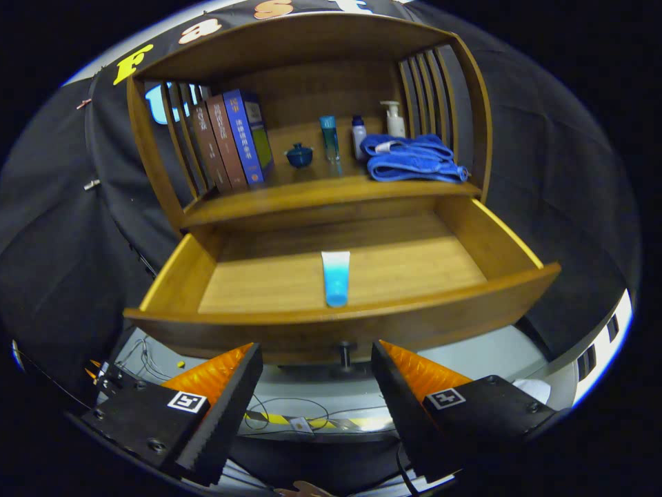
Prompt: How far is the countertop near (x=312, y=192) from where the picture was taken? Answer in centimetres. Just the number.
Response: 37.1

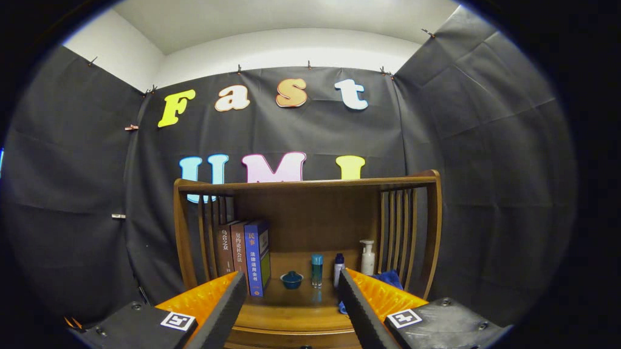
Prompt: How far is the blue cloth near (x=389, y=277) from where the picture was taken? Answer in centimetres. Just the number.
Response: 45.3

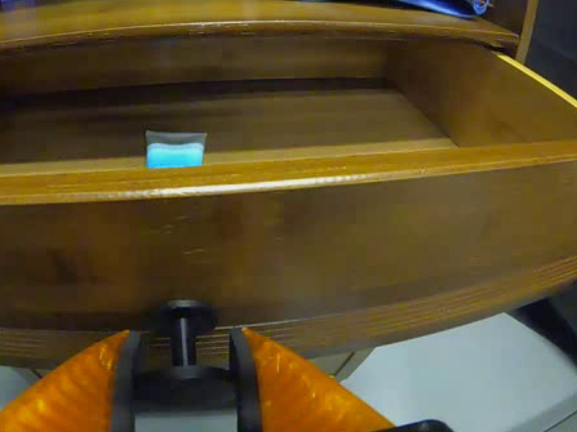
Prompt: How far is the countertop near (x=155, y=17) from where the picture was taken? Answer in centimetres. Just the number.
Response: 22.7

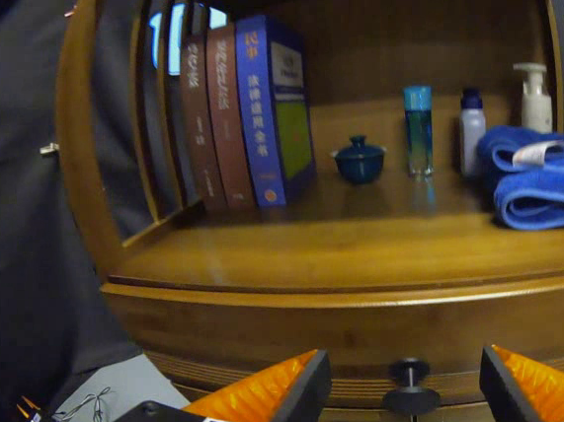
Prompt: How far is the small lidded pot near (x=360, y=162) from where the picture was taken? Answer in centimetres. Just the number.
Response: 38.8

